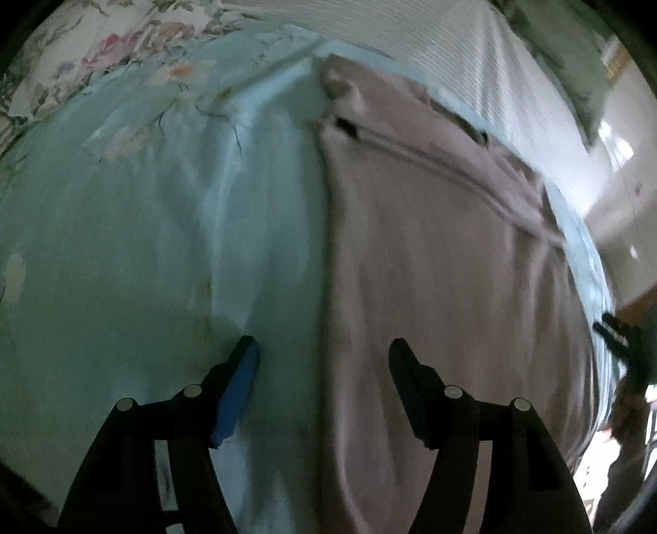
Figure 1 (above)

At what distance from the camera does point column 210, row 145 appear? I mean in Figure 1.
17.7cm

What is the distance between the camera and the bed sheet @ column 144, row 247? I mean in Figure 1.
12.6cm

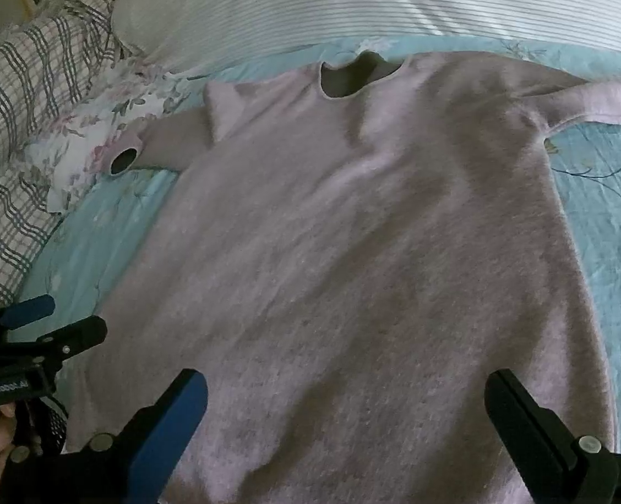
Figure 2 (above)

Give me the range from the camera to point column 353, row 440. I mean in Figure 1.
11.4cm

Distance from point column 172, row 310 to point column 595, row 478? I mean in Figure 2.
29.8cm

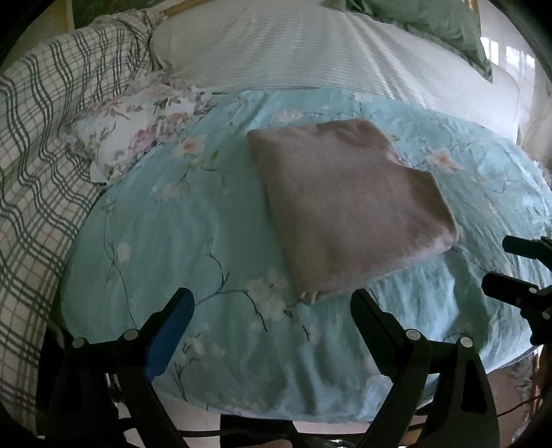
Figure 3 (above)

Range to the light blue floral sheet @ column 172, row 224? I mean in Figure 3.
29.5cm

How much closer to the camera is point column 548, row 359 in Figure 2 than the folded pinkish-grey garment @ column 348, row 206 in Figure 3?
7.9cm

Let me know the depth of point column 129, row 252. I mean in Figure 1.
12.0cm

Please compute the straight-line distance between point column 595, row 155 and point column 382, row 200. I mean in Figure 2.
23.2cm

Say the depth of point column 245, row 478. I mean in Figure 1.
9.2cm

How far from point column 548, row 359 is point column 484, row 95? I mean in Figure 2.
31.7cm

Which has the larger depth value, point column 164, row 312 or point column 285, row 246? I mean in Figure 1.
Point column 285, row 246

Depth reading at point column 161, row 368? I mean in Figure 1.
10.3cm

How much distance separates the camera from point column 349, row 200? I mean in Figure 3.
23.6cm

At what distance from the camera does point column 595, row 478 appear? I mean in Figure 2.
4.0cm

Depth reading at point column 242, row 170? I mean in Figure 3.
35.7cm

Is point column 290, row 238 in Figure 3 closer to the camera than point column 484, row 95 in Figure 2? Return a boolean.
True

